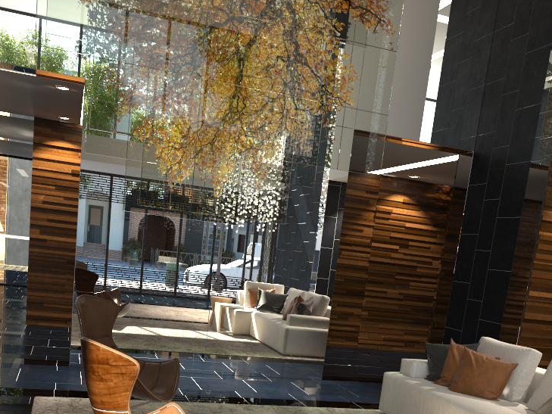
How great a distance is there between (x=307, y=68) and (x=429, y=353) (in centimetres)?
281

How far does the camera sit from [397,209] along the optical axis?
35.9ft

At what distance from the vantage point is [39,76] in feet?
22.7

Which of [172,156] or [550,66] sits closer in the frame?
[172,156]

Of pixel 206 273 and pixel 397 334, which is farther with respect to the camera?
pixel 397 334

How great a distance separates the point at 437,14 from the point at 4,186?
34.8 feet

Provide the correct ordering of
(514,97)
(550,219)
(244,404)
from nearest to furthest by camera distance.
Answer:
1. (244,404)
2. (550,219)
3. (514,97)

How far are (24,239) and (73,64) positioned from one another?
9356 millimetres

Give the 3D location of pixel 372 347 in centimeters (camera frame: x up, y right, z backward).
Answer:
(-231, 162, -1075)

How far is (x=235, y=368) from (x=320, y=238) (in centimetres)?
173

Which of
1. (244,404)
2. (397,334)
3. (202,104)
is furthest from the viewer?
(397,334)

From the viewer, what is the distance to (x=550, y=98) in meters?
6.88

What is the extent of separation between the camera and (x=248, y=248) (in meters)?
7.16

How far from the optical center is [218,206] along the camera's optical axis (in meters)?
6.14

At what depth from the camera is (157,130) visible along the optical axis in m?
6.01

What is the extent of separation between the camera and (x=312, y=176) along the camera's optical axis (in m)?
7.40

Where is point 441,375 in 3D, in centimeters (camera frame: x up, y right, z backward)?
(-144, 144, -552)

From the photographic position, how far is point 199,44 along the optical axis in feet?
20.2

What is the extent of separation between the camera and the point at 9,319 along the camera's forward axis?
9516 mm

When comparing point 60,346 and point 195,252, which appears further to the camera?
point 60,346

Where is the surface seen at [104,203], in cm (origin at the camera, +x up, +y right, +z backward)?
(2, -171, -674)

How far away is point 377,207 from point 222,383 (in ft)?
16.8

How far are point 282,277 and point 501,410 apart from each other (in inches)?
124
